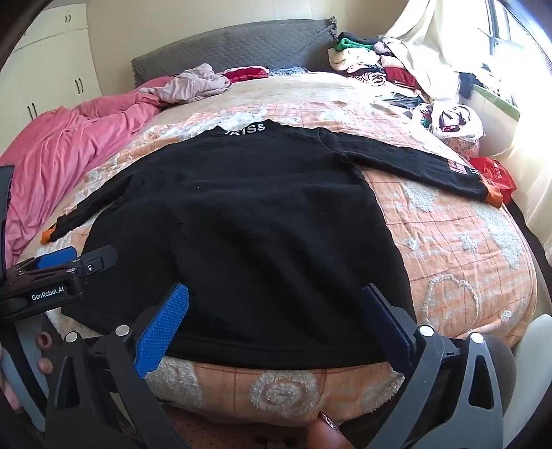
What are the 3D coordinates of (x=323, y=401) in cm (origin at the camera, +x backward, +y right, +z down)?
(-13.7, 4.3, 15.5)

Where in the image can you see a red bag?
(497, 173)

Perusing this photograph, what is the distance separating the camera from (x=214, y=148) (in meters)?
0.40

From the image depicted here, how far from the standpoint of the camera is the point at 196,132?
1.631 feet

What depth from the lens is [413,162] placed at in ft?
0.99

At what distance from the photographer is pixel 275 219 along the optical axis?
8.93 inches

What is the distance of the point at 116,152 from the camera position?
0.62m

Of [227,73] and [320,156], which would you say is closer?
[320,156]

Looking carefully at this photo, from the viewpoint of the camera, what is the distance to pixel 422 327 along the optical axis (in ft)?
0.20

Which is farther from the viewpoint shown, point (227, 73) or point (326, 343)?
point (227, 73)

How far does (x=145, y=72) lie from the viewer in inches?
59.49

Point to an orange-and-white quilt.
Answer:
(466, 242)

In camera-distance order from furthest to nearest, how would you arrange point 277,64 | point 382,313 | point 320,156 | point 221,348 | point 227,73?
point 277,64 → point 227,73 → point 320,156 → point 221,348 → point 382,313

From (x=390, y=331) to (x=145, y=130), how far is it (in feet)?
3.34

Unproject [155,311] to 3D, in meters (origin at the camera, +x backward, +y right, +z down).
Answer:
(-0.081, -0.054, 0.039)

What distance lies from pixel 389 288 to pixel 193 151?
1.365ft

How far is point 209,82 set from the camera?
1014 mm

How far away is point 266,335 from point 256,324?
0.01m

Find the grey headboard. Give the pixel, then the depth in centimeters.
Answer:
[242, 48], 147.6 centimeters

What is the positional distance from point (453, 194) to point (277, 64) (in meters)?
2.00
